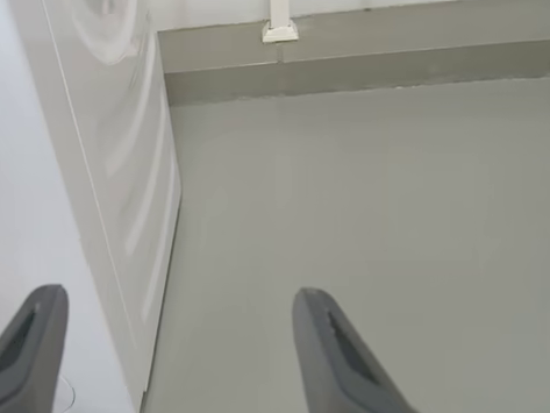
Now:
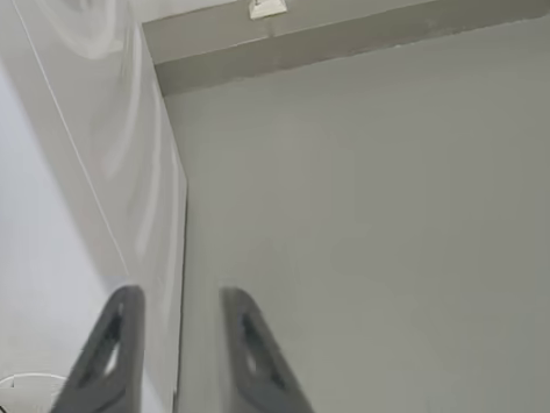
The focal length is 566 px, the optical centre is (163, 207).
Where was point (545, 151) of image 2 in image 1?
[526, 207]
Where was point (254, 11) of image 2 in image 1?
[266, 34]
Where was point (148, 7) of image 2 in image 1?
[165, 17]
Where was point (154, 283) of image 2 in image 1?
[136, 282]
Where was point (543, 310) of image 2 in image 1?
[504, 356]
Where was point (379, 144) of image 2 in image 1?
[370, 179]
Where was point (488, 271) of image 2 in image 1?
[457, 313]
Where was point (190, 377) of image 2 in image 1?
[159, 379]
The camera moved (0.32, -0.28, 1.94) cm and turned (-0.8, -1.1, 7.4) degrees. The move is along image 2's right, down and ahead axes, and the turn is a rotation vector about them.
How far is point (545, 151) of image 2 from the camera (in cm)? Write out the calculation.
Match in image 1: (526, 207)
Lens distortion: small
Corrected for the turn = (526, 207) rotated by (0.8, 1.1, -7.4) degrees = (538, 151)
Disparity in x = 538 − 545 = -7 px, too small to triangulate
Estimated depth ≈ 67.6 cm
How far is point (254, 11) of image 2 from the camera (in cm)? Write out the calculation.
Match in image 1: (266, 34)
Lens distortion: small
Corrected for the turn = (266, 34) rotated by (0.8, 1.1, -7.4) degrees = (254, 12)
Disparity in y = 12 − 11 = 1 px, too small to triangulate
Estimated depth ≈ 102.6 cm
